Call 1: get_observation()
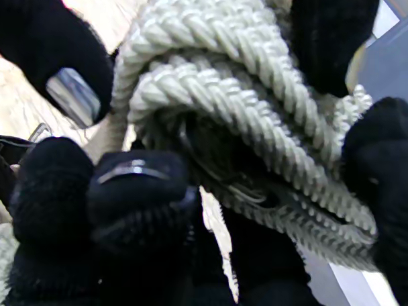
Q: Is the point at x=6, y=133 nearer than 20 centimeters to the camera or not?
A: no
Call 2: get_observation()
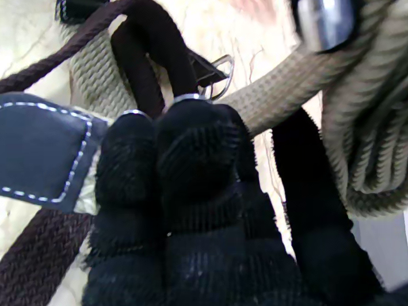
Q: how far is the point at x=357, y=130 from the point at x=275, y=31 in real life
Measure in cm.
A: ~35.9 centimeters
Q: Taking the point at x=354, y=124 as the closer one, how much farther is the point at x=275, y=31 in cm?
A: ~31.9 centimeters
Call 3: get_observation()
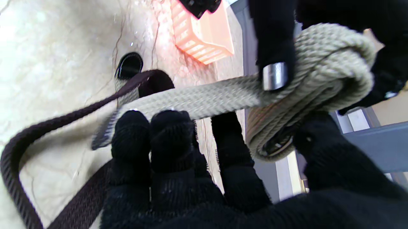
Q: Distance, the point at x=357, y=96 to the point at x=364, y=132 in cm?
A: ~33.1 centimeters
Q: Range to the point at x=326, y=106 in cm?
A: ~11.0 centimeters
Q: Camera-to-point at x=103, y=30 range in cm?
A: ~23.1 centimeters
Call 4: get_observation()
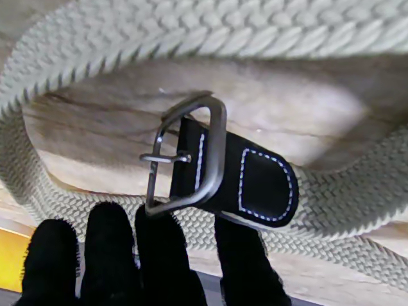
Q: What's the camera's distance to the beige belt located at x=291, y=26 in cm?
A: ~6.8 centimeters
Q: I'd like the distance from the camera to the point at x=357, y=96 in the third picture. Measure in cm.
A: ~10.1 centimeters
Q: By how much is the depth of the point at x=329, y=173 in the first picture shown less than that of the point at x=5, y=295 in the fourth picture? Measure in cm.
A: 20.1 centimeters
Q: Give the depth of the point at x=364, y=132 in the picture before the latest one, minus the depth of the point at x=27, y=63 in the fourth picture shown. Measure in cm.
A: 24.8 centimeters
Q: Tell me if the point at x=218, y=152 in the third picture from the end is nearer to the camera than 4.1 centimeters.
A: no
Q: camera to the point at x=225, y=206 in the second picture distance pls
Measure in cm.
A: ~7.1 centimeters
